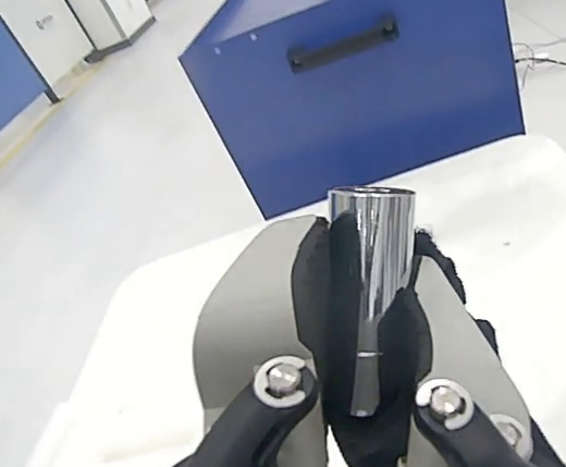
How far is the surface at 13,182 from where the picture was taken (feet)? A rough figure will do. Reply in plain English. Looks like 13 ft.
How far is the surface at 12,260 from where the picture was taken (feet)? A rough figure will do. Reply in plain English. Looks like 9 ft.
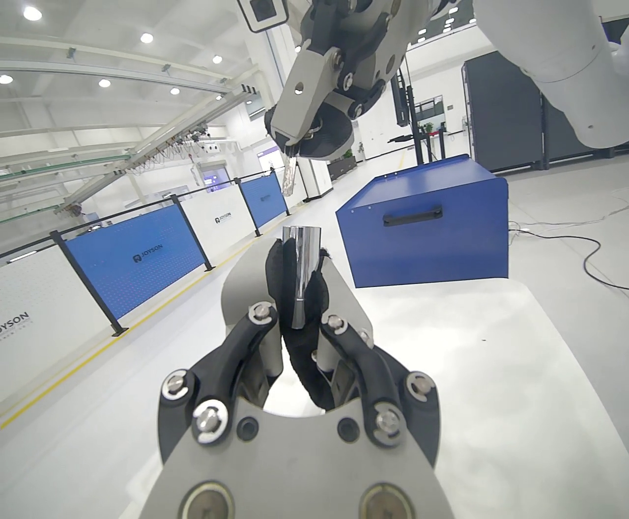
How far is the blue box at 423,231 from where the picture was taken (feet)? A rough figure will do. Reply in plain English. Looks like 2 ft.
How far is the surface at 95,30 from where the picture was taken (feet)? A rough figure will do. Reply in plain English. Looks like 10 ft.
